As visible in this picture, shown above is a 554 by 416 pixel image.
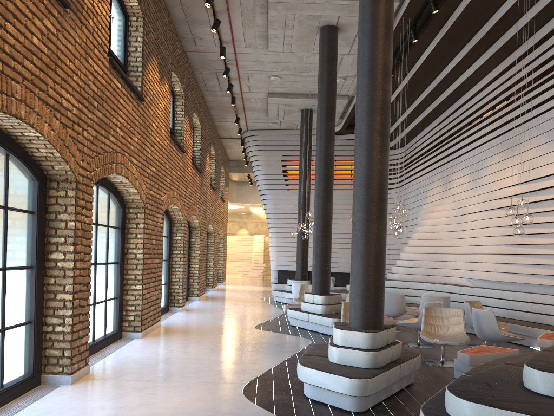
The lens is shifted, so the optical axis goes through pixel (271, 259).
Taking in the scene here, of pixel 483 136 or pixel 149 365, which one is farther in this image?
pixel 483 136

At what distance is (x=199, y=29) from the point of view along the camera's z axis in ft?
32.8

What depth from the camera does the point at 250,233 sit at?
38.7 m

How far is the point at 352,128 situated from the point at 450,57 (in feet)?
22.1

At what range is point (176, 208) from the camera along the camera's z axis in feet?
36.4

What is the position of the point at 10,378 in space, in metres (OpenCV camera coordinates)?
(-2.52, 1.15, 4.60)

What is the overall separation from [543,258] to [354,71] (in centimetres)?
652

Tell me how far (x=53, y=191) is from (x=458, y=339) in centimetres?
551

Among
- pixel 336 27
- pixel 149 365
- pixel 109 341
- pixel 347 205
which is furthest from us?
pixel 347 205

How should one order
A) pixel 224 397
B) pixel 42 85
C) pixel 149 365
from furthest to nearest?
pixel 149 365 > pixel 224 397 > pixel 42 85

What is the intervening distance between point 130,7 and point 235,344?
5503 millimetres

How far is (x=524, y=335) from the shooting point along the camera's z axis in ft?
27.2

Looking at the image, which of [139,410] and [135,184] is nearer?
[139,410]

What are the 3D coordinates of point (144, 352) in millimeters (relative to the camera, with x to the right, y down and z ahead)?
(-1830, 1339, 6858)

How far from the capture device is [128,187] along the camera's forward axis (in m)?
7.39

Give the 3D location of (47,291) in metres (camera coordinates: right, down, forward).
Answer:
(-2.42, 0.34, 5.14)

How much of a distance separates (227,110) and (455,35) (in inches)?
320

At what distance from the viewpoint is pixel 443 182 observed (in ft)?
40.3

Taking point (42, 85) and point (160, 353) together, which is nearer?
point (42, 85)

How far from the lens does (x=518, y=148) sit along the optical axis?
863 centimetres

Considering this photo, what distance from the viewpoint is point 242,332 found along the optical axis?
894 cm

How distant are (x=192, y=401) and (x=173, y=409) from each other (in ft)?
0.95

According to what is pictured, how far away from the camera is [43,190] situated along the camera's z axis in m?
5.05
